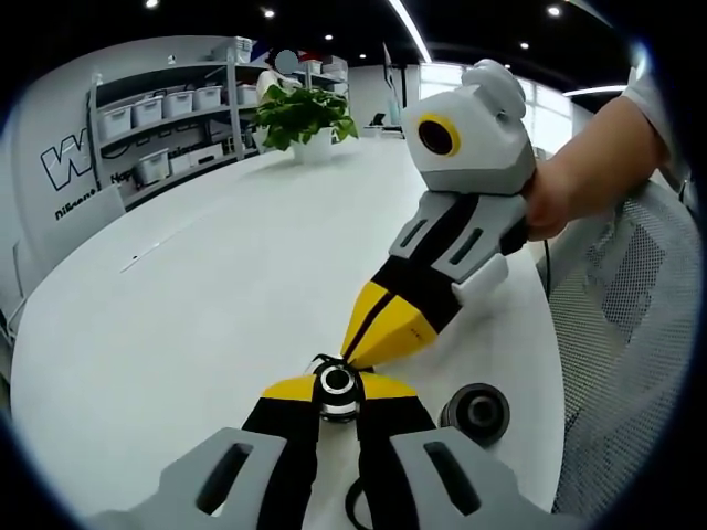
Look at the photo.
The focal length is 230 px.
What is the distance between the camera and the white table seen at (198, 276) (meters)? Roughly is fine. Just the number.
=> 0.24
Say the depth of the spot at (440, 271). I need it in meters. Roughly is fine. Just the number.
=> 0.11
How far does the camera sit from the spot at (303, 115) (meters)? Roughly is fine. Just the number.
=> 0.61
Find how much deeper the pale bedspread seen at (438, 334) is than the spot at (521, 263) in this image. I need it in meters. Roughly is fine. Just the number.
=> pale bedspread not found
